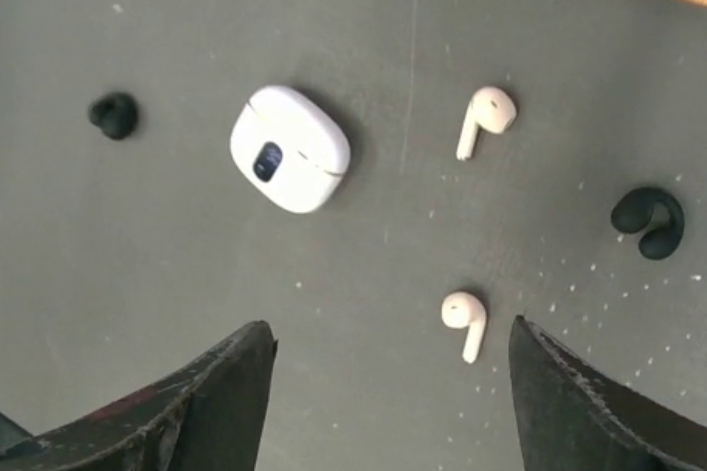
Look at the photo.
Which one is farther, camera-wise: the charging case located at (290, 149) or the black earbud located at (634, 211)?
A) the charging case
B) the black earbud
A
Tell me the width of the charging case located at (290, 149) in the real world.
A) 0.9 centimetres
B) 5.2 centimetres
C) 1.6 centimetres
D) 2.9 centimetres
B
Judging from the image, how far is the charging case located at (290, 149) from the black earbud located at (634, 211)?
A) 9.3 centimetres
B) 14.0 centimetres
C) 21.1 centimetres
B
